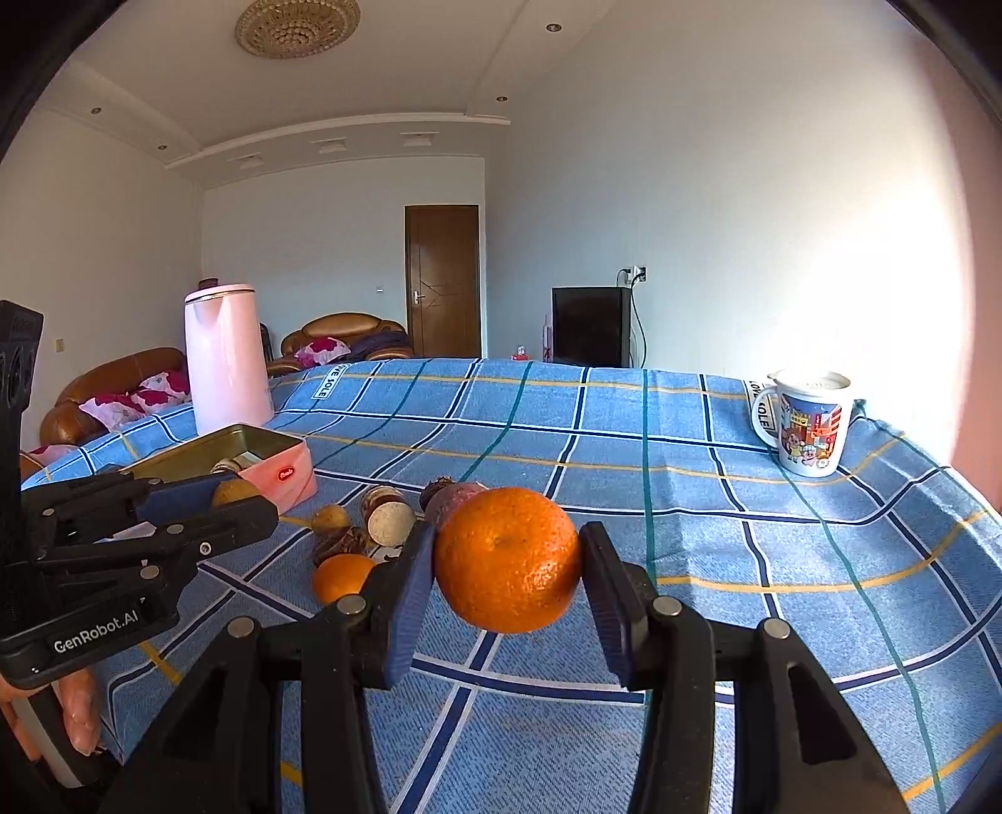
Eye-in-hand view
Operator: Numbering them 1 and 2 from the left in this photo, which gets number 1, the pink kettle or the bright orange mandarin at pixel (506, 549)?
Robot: The pink kettle.
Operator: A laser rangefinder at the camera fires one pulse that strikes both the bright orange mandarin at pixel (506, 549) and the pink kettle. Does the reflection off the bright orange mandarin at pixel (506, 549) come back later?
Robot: No.
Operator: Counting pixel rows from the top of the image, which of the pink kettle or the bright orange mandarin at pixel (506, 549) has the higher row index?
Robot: The bright orange mandarin.
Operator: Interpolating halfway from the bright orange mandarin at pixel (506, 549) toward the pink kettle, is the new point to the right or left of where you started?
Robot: Left.
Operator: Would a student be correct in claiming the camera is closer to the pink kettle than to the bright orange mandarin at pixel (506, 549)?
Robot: No.
